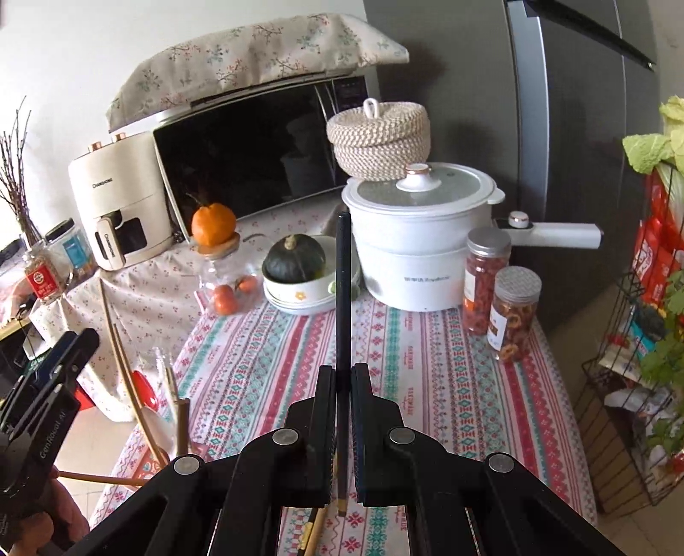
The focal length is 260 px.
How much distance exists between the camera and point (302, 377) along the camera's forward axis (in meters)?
0.426

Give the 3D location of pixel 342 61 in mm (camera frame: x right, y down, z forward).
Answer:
(-1, -444, 506)

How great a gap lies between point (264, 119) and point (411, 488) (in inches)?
25.17

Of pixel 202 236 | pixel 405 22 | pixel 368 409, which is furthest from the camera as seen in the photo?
pixel 405 22

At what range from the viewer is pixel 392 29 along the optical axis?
645 millimetres

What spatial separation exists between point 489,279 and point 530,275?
0.055 meters

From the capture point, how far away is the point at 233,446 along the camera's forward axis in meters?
0.345

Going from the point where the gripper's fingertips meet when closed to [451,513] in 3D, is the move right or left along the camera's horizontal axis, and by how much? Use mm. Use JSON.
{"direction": "right", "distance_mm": 21}

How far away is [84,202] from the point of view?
519mm

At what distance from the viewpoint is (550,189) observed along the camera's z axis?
47.7 cm

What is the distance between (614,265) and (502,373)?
88.9 cm

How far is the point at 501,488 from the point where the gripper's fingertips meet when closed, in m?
0.083

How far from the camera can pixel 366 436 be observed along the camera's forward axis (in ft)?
0.253

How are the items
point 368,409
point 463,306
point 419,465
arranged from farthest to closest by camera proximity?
point 463,306 > point 368,409 > point 419,465

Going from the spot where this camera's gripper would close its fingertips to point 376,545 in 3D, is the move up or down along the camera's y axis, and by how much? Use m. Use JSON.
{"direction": "down", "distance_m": 0.211}

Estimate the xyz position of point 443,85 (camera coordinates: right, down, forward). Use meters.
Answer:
(0.233, -0.472, 0.602)

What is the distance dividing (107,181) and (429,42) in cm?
79.5

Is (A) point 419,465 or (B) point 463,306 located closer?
(A) point 419,465

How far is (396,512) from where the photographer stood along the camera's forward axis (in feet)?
0.835

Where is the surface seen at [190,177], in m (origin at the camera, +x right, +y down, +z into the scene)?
(-0.303, -0.218, 0.545)

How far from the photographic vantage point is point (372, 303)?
53.1 cm

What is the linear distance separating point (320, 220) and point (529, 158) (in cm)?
48.6

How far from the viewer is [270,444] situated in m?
0.072

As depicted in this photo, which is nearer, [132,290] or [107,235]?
[107,235]

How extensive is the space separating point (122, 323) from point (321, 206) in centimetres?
58.6

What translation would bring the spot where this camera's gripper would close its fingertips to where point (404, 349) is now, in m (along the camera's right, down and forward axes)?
(0.085, 0.051, 0.307)
